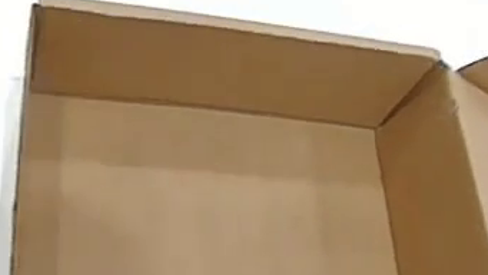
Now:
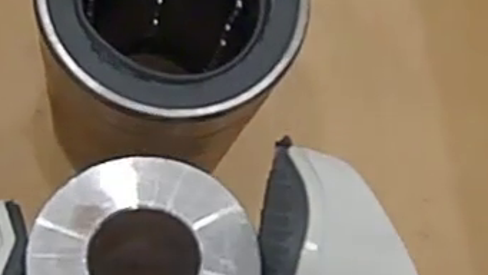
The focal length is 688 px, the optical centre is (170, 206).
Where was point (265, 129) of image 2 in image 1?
out of view
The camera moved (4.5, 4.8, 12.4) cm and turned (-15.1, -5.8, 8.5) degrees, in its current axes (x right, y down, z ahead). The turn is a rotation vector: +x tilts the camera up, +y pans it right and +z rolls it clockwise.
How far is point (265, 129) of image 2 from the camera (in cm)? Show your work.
Match in image 1: out of view, so can't triangulate
Depth ≈ 19.3 cm
